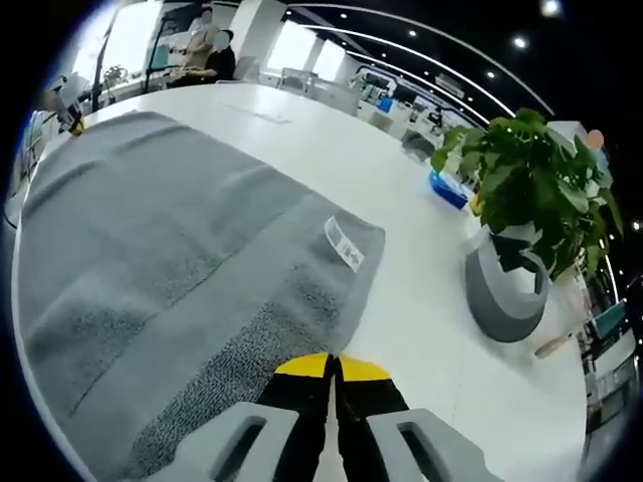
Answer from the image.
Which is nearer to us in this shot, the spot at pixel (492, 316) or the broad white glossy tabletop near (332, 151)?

the spot at pixel (492, 316)

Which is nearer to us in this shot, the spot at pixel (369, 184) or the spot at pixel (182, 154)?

the spot at pixel (182, 154)

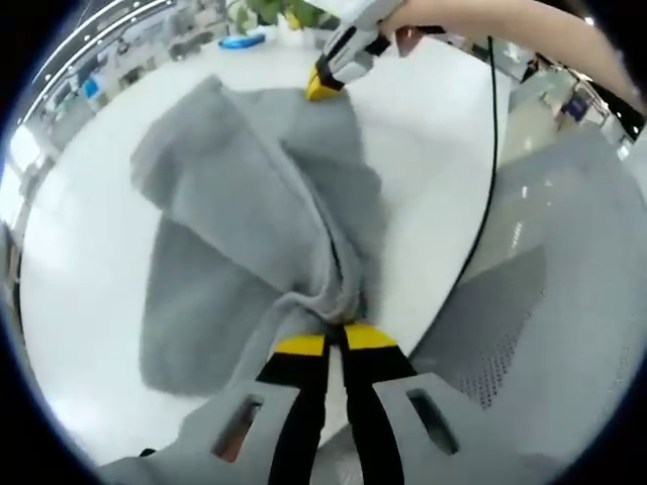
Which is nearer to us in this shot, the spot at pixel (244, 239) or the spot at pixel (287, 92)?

the spot at pixel (244, 239)

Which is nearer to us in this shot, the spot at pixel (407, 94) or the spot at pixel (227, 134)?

the spot at pixel (227, 134)

